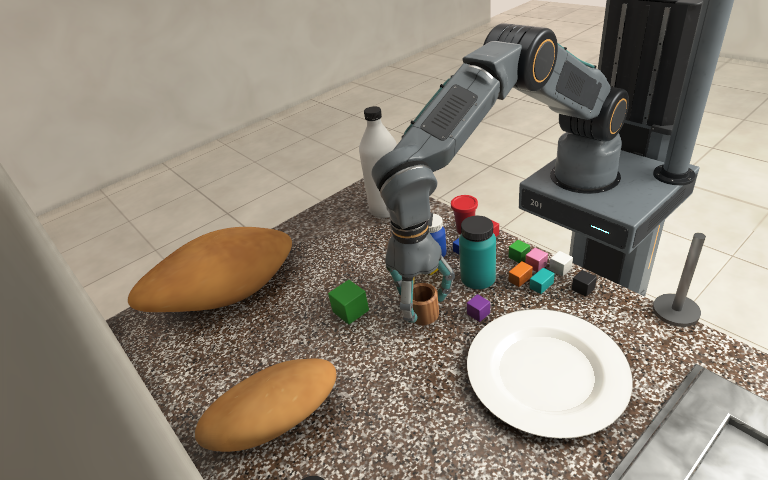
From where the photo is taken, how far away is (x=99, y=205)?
3334 millimetres

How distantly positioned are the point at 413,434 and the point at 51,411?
699 millimetres

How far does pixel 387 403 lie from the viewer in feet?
2.554

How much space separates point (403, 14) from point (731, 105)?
2766mm

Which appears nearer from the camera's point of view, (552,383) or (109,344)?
(109,344)

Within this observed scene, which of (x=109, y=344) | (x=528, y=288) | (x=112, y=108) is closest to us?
(x=109, y=344)

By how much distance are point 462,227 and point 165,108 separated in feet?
10.868

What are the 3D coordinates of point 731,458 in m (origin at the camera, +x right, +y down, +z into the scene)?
(0.442, 0.278, 0.643)

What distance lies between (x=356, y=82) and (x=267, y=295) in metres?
3.841

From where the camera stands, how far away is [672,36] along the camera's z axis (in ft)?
3.689

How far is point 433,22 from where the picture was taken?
4949mm

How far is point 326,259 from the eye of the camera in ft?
3.539

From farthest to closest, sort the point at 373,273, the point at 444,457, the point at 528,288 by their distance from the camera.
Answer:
the point at 373,273, the point at 528,288, the point at 444,457

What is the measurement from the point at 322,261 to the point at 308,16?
352.1cm

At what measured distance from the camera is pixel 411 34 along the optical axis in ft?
15.827

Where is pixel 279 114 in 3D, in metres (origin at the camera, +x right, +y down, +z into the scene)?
(-0.862, -1.035, 4.176)

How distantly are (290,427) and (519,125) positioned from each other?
3.140 meters

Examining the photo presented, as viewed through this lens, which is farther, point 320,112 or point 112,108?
point 320,112

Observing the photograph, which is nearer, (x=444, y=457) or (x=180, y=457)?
(x=180, y=457)

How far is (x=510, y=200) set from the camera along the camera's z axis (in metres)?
2.785

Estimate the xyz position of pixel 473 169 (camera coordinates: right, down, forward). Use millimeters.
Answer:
(547, -431, 3094)

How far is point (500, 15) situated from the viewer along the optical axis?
18.468ft

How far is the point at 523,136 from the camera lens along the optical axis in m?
3.346
